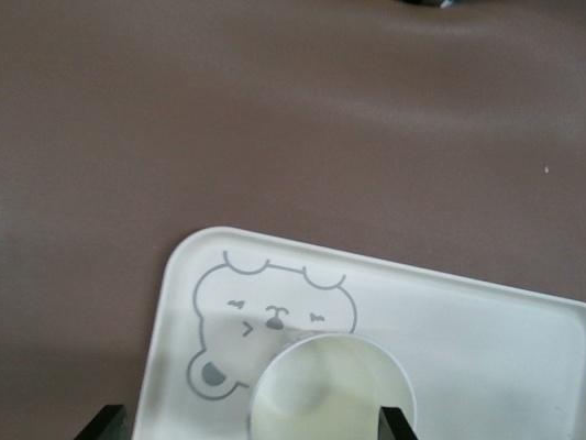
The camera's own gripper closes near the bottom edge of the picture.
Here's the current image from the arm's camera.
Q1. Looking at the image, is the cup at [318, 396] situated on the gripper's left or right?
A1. Confirmed: right.

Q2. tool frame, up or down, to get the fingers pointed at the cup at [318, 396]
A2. Go down.

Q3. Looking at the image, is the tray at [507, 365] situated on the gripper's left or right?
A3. Confirmed: right.

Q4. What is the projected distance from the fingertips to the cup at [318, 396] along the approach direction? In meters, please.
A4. Around 0.102 meters to go.

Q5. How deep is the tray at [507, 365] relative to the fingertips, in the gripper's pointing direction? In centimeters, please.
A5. 12.7 centimeters along the approach axis.

